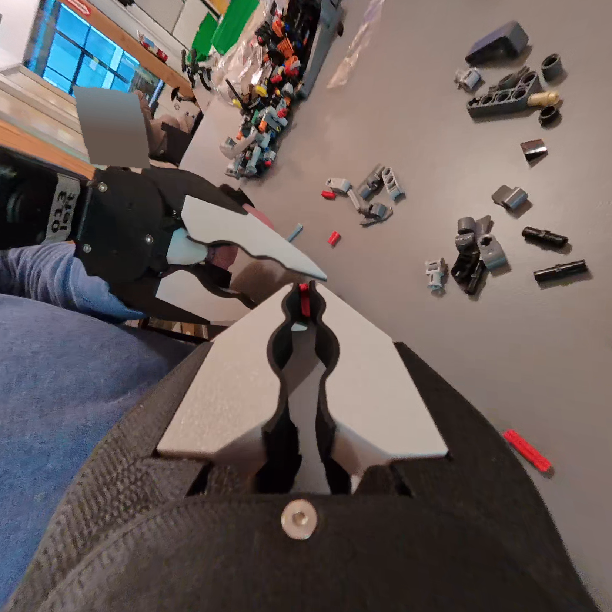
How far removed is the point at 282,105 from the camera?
33.6cm

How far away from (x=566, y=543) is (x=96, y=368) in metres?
0.29

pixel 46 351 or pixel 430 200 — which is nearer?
pixel 430 200

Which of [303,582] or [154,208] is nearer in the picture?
[303,582]

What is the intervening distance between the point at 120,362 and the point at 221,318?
122 mm

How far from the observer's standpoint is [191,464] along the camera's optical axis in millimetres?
60

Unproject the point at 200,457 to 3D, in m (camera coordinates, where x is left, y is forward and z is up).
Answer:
(0.022, 0.062, -0.032)

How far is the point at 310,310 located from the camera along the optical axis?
0.14 m

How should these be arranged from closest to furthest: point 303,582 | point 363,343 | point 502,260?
point 303,582 → point 363,343 → point 502,260

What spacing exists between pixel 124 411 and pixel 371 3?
42.5cm

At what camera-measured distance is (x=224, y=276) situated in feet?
0.81

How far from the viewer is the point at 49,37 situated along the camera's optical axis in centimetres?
439.3

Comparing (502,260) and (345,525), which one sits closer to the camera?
(345,525)

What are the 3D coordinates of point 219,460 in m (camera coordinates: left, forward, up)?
(0.018, 0.062, -0.032)

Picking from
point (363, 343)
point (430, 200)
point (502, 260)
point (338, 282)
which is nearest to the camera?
point (363, 343)

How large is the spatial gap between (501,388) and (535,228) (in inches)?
2.77

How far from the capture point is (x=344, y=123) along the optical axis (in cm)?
26.9

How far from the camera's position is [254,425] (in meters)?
0.07

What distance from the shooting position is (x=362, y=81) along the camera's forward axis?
26.8 centimetres

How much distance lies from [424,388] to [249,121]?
0.38 metres

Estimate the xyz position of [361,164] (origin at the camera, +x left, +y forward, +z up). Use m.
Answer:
(-0.043, 0.235, 0.111)

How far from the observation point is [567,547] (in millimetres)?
98

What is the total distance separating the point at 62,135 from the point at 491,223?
5302 millimetres
